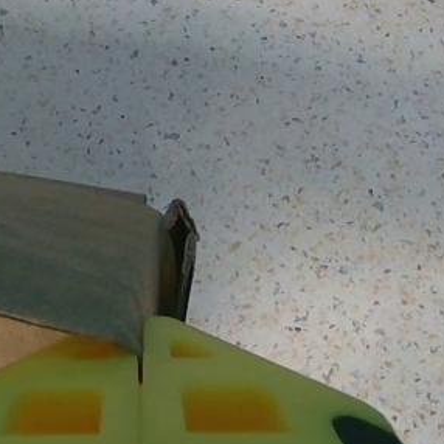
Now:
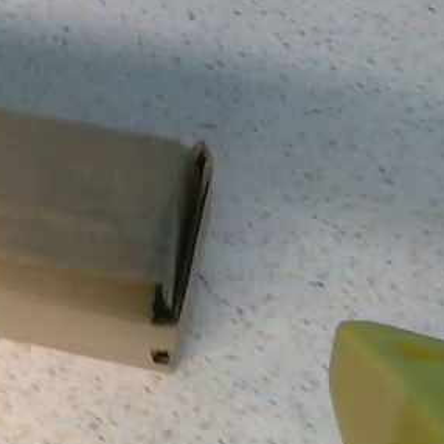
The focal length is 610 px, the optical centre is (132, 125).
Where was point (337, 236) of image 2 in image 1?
[318, 271]
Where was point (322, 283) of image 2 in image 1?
[299, 327]
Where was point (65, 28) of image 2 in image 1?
[2, 10]
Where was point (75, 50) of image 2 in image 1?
[13, 38]
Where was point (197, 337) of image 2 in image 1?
hidden
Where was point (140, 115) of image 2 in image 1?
[91, 121]
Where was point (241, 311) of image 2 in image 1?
hidden
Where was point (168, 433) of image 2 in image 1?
out of view
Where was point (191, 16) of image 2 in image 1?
out of view
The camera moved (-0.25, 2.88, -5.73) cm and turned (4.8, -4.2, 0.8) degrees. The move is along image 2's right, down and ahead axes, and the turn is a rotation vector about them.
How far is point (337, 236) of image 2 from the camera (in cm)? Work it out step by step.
Same point in image 1: (318, 271)
Lens distortion: small
Without the rotation = (318, 271) rotated by (-4.8, 4.2, -0.8) degrees = (376, 328)
Parallax in y = 328 - 236 = 92 px
Pixels from centre = 328 - 125 = 203 px
Depth = (focal length * move down - pixels from centre * move ahead) / parallax = (610 * 2.88 - 203 * (-5.73)) / 92 = (1756.8 - (-1163.19)) / 92 = 2919.99 / 92 = 31.7 cm
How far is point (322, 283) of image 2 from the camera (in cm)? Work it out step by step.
Same point in image 1: (299, 327)
Lens distortion: small
Without the rotation = (299, 327) rotated by (-4.8, 4.2, -0.8) degrees = (358, 388)
Parallax in y = 388 - 283 = 105 px
Pixels from centre = 388 - 125 = 263 px
Depth = (focal length * move down - pixels from centre * move ahead) / parallax = (610 * 2.88 - 263 * (-5.73)) / 105 = (1756.8 - (-1506.99)) / 105 = 3263.79 / 105 = 31.1 cm
